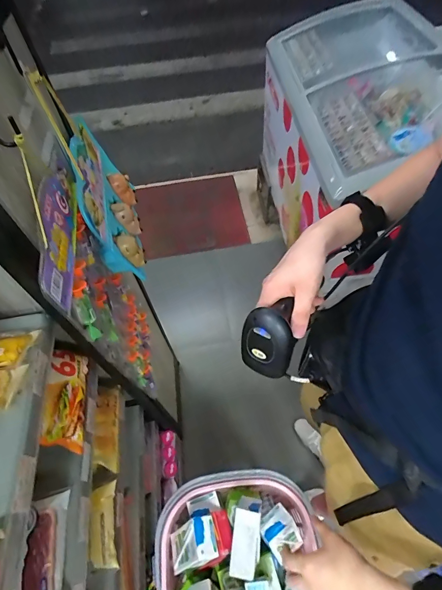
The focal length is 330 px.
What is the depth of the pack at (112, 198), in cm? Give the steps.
Endpoints: (83, 120), (110, 270)
True size ~ 28.4 cm
Size in the image = sqrt((110 - 83)**2 + (270 - 120)**2) = 152 px
Distance = focal length * true size / size in the image = 330 * 28.4 / 152 = 61.7 cm
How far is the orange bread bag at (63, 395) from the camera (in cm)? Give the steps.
Endpoints: (71, 351), (61, 447)
True size ~ 15.4 cm
Size in the image = sqrt((71 - 61)**2 + (447 - 351)**2) = 97 px
Distance = focal length * true size / size in the image = 330 * 15.4 / 97 = 52.4 cm
